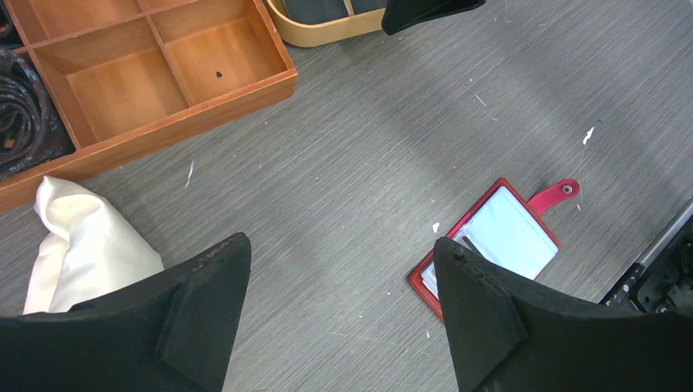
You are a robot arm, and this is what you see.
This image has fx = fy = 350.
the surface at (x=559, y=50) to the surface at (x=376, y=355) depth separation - 9.4 cm
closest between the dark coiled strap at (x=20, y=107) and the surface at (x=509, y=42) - the dark coiled strap at (x=20, y=107)
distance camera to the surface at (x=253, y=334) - 30.9 cm
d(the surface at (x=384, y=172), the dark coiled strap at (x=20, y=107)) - 29.5 cm
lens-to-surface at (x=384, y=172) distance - 35.5 cm
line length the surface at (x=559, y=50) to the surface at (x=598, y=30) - 7.2 cm
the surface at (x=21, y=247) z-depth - 27.6 cm
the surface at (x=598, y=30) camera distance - 44.5 cm
